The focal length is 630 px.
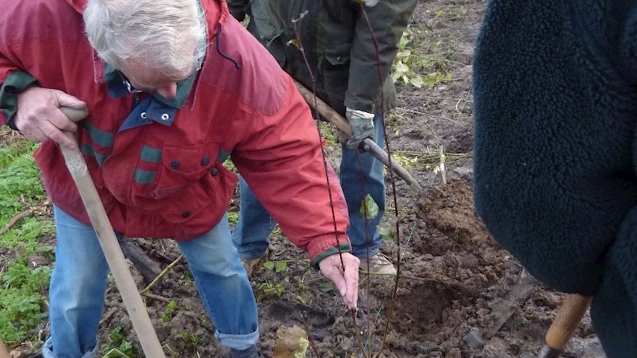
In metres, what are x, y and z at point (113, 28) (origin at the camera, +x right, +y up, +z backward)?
(-0.48, 0.35, -1.50)

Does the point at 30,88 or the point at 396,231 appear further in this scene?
the point at 396,231

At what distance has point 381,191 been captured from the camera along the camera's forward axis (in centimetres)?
300

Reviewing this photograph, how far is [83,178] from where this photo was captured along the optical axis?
1723mm

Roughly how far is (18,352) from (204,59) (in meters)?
1.80

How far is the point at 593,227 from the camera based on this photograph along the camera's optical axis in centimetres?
116

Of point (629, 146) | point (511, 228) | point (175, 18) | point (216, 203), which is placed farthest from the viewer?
point (216, 203)

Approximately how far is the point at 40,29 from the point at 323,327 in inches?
71.7

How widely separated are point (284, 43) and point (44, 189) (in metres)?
2.12

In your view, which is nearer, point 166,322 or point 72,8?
point 72,8

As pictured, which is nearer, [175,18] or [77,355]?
[175,18]

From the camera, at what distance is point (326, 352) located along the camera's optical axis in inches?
107

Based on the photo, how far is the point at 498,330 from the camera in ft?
9.09

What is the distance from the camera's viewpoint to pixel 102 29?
59.5 inches

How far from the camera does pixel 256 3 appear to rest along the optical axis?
110 inches

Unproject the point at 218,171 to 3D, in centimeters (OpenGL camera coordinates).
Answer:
(-34, 3, -219)

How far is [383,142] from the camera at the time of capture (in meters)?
3.21

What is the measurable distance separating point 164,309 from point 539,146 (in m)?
2.26

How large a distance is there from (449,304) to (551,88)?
2.10m

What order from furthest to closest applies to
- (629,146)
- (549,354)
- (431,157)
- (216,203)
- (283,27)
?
(431,157), (283,27), (216,203), (549,354), (629,146)

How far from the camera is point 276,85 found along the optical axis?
190cm

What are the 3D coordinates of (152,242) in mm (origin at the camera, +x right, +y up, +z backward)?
(-893, -339, -3398)

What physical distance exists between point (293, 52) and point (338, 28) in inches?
9.1
